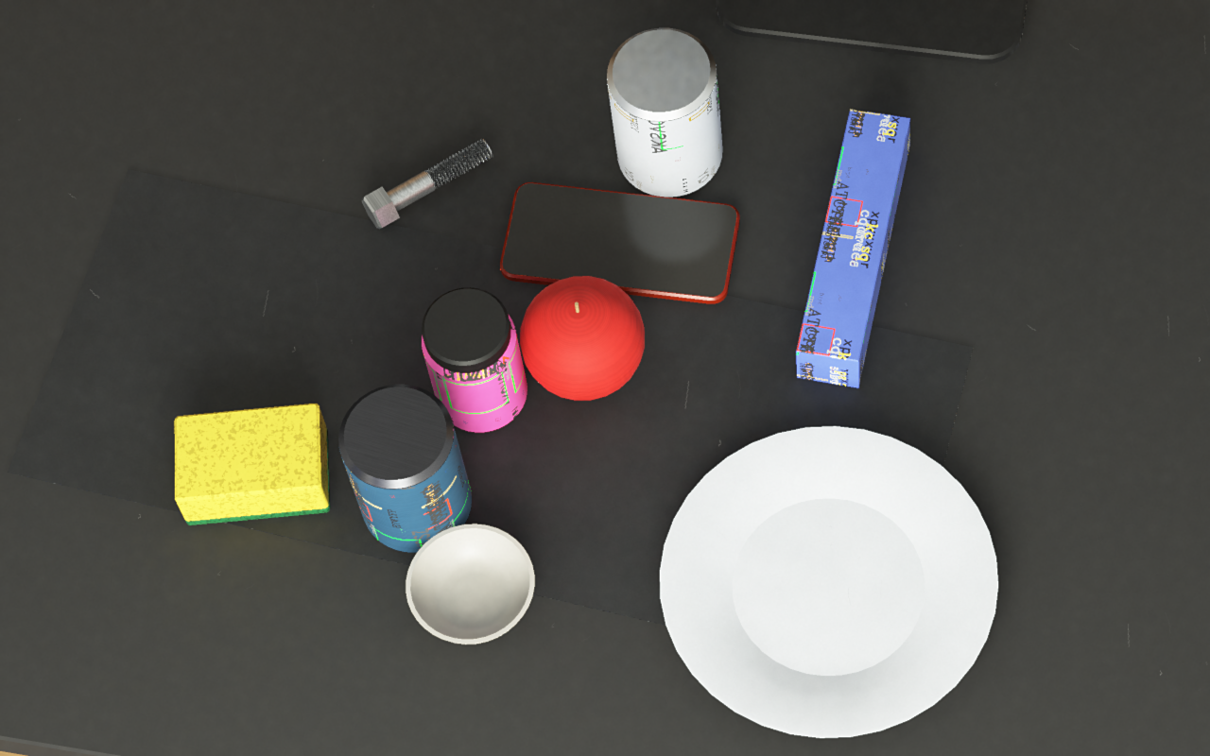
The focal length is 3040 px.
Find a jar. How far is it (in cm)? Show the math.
Location: (474, 359)
Endpoints: (428, 371), (518, 348)
Apparent size = √((518 − 428)² + (371 − 348)²) = 93 px
Physical size ≈ 6.0 cm
Depth = focal length × physical size ÷ apparent size = 3040 × 6.0 ÷ 93 = 196.1 cm
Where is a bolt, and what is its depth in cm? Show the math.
Location: (423, 183)
Endpoints: (368, 215), (488, 146)
Apparent size = √((488 − 368)² + (215 − 146)²) = 138 px
Physical size ≈ 9.9 cm
Depth = focal length × physical size ÷ apparent size = 3040 × 9.9 ÷ 138 = 218.1 cm
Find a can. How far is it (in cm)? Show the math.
Location: (405, 466)
Endpoints: (351, 486), (458, 448)
Apparent size = √((458 − 351)² + (486 − 448)²) = 114 px
Physical size ≈ 7.2 cm
Depth = focal length × physical size ÷ apparent size = 3040 × 7.2 ÷ 114 = 192.0 cm
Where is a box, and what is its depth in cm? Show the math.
Location: (853, 249)
Endpoints: (824, 382), (881, 114)
Apparent size = √((881 − 824)² + (382 − 114)²) = 274 px
Physical size ≈ 19.7 cm
Depth = focal length × physical size ÷ apparent size = 3040 × 19.7 ÷ 274 = 218.6 cm
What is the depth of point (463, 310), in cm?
197.7
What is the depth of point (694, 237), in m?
2.096
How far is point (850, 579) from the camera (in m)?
1.977
